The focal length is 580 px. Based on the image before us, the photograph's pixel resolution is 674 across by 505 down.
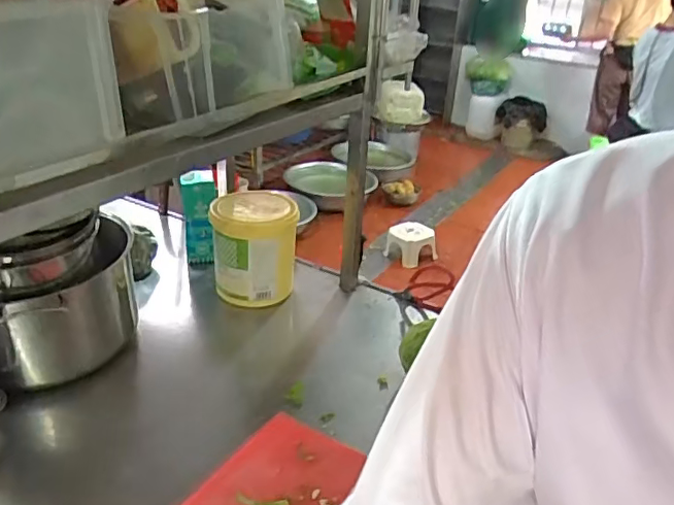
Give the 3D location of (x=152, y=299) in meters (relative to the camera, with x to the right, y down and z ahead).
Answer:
(-0.412, 0.105, 1.292)

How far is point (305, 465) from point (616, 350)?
0.65 meters

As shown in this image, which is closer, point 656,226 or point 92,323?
point 656,226

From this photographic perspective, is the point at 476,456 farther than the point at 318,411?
No

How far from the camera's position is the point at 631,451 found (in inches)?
10.24

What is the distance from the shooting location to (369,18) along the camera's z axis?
1184 mm

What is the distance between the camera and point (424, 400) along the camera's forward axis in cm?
30.5

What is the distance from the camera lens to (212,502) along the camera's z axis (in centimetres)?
76.9

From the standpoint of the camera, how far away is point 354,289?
137.2cm

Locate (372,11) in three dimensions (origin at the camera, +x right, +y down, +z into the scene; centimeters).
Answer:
(7.3, -49.5, 119.3)

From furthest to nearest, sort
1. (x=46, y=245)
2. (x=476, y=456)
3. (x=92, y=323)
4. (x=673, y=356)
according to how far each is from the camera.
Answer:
(x=92, y=323), (x=46, y=245), (x=476, y=456), (x=673, y=356)

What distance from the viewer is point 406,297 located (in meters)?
1.34

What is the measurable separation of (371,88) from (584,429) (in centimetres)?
107.6

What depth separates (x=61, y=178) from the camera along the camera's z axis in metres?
0.61

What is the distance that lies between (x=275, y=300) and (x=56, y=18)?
794 mm

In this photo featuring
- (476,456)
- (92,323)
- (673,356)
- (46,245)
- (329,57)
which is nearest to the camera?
(673,356)

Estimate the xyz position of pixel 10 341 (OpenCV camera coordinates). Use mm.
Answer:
(-538, 147, 956)

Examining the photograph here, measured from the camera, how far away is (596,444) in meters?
0.27

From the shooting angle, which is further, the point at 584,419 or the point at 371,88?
the point at 371,88

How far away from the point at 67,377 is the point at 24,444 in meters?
0.13

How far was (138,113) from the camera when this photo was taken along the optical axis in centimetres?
88.4

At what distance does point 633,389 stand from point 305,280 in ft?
3.72

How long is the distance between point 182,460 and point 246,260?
0.46 m
